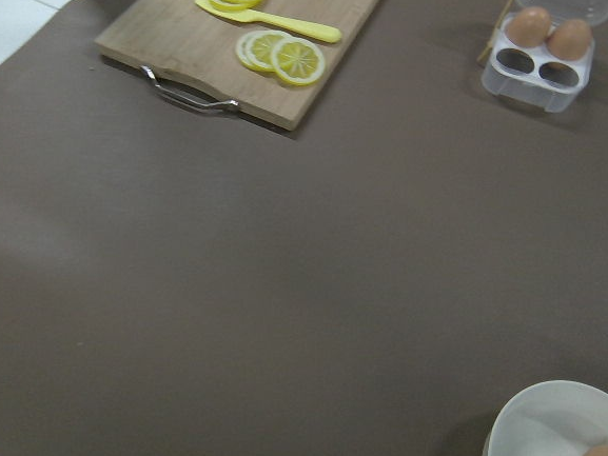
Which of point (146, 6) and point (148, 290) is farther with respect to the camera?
point (146, 6)

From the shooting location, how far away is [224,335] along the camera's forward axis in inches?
15.35

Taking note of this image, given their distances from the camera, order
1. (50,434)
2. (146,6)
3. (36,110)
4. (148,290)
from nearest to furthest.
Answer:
1. (50,434)
2. (148,290)
3. (36,110)
4. (146,6)

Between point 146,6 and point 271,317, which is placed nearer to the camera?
point 271,317

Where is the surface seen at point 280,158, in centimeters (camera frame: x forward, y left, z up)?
(47.7, 2.3, 6.8)

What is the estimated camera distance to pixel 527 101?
0.522 m

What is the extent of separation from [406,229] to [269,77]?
0.212m

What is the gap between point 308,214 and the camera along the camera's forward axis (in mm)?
447

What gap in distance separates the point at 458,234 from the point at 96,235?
322 mm

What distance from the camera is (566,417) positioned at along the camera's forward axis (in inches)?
14.23

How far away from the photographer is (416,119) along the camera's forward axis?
1.669ft

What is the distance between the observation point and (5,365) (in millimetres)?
372

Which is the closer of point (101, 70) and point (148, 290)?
point (148, 290)

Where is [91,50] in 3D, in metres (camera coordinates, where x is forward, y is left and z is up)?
(0.538, 0.233, 0.195)

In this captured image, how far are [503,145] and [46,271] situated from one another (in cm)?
44.2

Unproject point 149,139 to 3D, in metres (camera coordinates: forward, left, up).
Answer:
(0.481, 0.152, 0.087)

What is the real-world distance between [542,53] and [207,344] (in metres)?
0.453

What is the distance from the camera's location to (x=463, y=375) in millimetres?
382

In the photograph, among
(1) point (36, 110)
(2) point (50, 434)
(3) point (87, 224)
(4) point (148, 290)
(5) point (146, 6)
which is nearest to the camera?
(2) point (50, 434)

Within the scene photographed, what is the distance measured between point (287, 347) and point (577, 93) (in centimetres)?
39.6

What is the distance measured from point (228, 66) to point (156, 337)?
28.5 centimetres

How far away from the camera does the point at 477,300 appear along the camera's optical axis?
0.413 m

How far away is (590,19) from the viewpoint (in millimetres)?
528
